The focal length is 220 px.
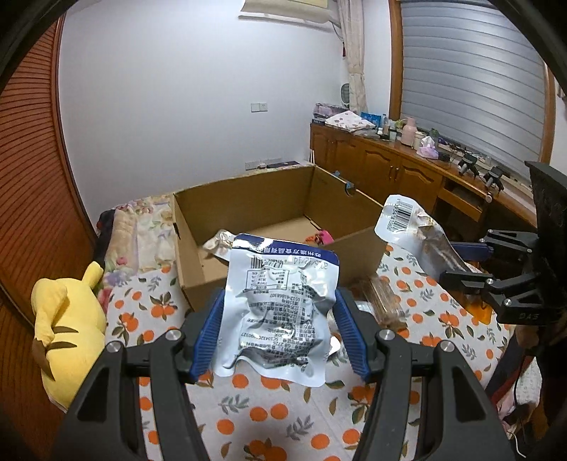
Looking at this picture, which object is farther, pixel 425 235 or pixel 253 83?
pixel 253 83

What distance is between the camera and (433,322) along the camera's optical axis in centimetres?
27.3

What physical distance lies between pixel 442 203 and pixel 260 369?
1596mm

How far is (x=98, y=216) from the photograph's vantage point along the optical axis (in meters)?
1.61

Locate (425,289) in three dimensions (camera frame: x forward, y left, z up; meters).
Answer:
(0.330, -0.264, -0.100)

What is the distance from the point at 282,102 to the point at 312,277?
2245mm

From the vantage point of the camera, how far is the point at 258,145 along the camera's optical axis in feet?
6.83

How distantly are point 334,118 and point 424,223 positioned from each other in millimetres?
2030

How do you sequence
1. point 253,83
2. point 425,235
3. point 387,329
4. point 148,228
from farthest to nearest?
1. point 253,83
2. point 148,228
3. point 425,235
4. point 387,329

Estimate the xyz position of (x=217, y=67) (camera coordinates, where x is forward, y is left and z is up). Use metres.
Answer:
(1.440, 0.567, 1.488)

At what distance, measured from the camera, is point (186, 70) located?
1.33 m

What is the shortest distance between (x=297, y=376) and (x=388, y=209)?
0.15 metres

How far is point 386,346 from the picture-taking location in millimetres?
68

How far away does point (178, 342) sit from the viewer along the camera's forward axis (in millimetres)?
69

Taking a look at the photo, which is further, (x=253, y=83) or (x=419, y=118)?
(x=253, y=83)

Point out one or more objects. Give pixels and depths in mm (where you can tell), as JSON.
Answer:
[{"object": "silver packet", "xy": [218, 241], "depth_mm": 404}, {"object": "orange-print cover", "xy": [269, 408], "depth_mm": 193}, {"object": "open cardboard box", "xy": [248, 209], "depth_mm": 444}, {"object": "yellow plush toy", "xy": [67, 330]}, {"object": "blue top band", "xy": [286, 246]}]

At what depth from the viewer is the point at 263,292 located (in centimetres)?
11.2

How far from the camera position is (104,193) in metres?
1.55
